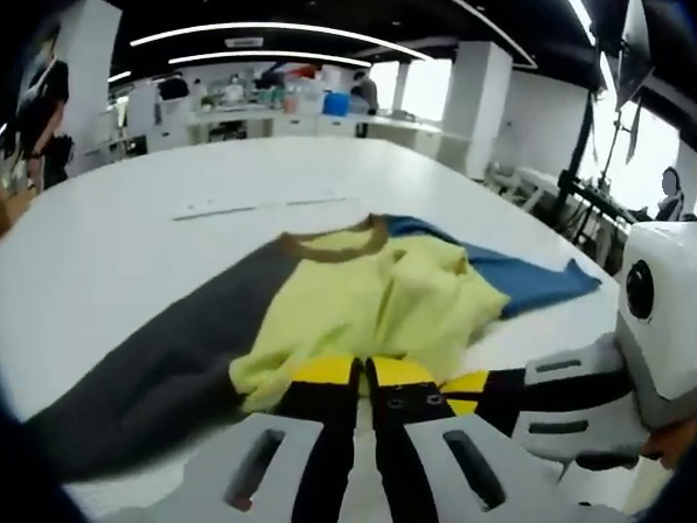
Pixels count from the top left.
Distance, the dark grey sleeve at [164, 363] to the blue sleeve at [522, 279]?
Options: 56.3 centimeters | 25.8 centimeters | 83.3 centimeters | 38.1 centimeters
38.1 centimeters
Please tell me the depth of the dark grey sleeve at [164, 363] as seen from the camera.
Options: 12.9 centimeters | 21.6 centimeters
12.9 centimeters
Does the blue sleeve at [522, 279] appear deeper in the image than the surface at [287, 202]?
Options: Yes | No
No
The surface at [231, 351] or the surface at [295, 271], which one's closer?
Options: the surface at [295, 271] | the surface at [231, 351]
the surface at [231, 351]
What depth does the camera see the surface at [366, 92] at?
Options: 161.5 centimeters | 339.3 centimeters
339.3 centimeters
